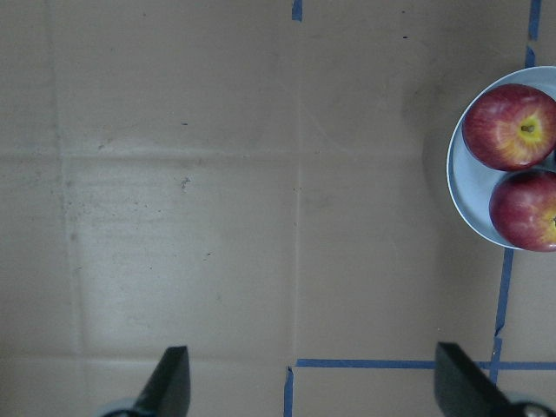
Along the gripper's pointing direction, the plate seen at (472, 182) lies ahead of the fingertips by 10.1 in.
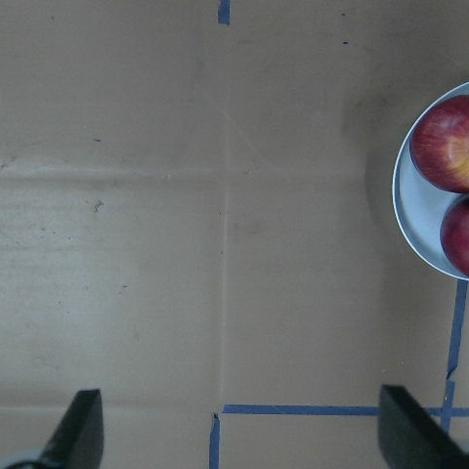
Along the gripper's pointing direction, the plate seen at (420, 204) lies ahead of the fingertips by 10.1 in.
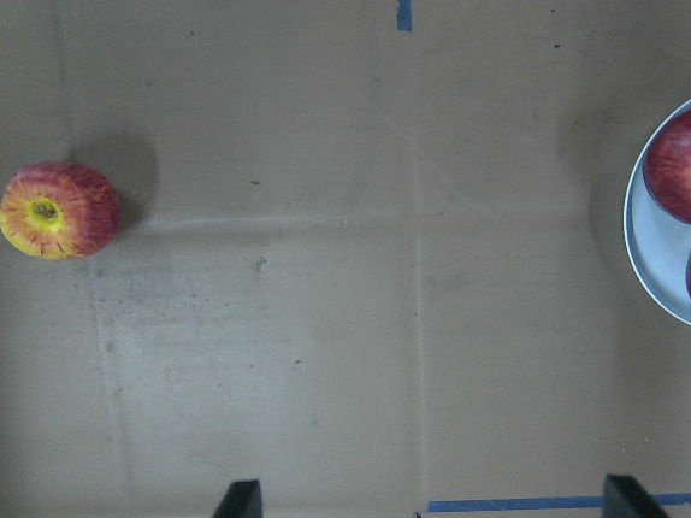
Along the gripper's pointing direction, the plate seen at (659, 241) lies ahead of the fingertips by 10.0 in.
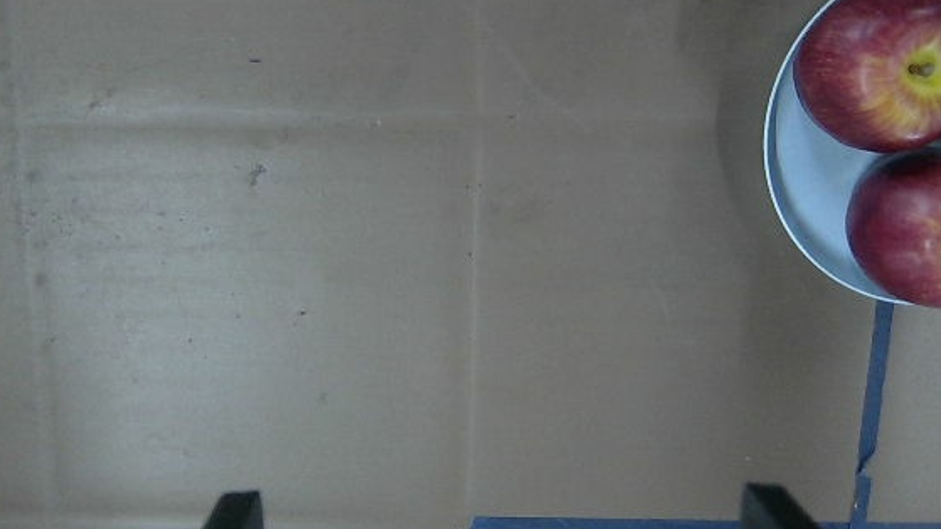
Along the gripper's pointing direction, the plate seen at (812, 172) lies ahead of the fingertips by 10.1 in.
